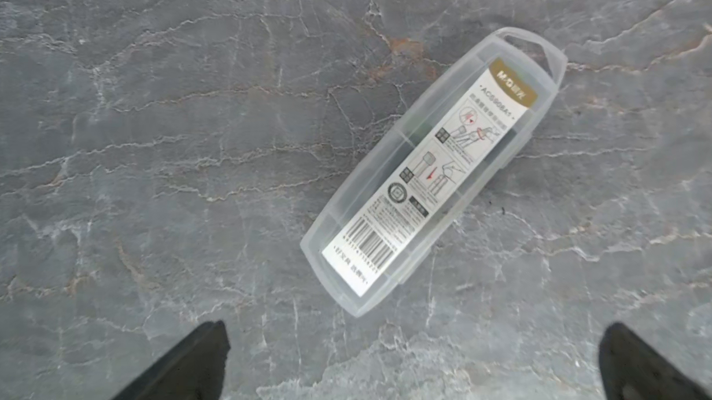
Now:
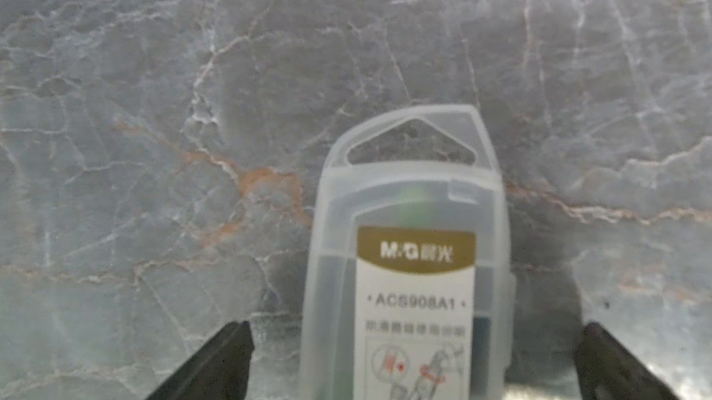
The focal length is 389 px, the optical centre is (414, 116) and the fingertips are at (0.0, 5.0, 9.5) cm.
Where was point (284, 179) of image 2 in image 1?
[413, 44]
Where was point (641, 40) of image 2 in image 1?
out of view
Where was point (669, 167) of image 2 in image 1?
[607, 44]
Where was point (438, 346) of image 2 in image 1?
[491, 125]
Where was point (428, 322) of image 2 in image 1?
[495, 113]
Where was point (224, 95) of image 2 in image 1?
[386, 2]
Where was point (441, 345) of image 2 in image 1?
[492, 126]
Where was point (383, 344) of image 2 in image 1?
[471, 107]
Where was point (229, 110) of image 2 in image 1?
[388, 9]
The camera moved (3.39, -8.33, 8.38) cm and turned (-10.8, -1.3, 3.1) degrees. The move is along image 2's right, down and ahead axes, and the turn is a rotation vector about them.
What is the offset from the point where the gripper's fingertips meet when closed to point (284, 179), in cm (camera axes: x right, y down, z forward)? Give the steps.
Same point in image 1: (413, 44)
Lens distortion: small
Without the rotation = (413, 44) rotated by (10.8, 1.3, -3.1) degrees = (416, -36)
Disparity in y = -36 - 179 = -215 px
Pixels from centre = -36 - 116 = -152 px
Depth = (focal length · move down - pixels from centre · move ahead) / disparity = (389 · (-8.33) - (-152) · 8.38) / (-215) = (-3240.37 - (-1273.76)) / (-215) = -1966.61 / (-215) = 9.1 cm
Right of the camera = (x - centre x) · depth / focal length = (284 - 414) · 9.1 / 389 = -3.0 cm
Down from the camera = (y - centre y) · depth / focal length = (179 - 116) · 9.1 / 389 = 1.5 cm
From the fingertips = (right, down, depth) - fingertips = (-3.0, 1.5, 9.1) - (0.0, 5.0, 9.5) = (-3.0, -3.5, -0.4) cm
Would closing now pinch that exact spot? no
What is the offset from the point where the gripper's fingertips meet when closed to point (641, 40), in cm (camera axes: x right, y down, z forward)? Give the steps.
Same point in image 1: out of view, so can't triangulate
Depth by eye ≈ 9.0 cm
Right of the camera = (x - centre x) · depth / focal length = (641 - 414) · 9.0 / 389 = 5.3 cm
Down from the camera = (y - centre y) · depth / focal length = (40 - 116) · 9.0 / 389 = -1.8 cm
From the fingertips = (right, down, depth) - fingertips = (5.3, -1.8, 9.0) - (0.0, 5.0, 9.5) = (5.3, -6.8, -0.5) cm
Would closing now pinch that exact spot? no
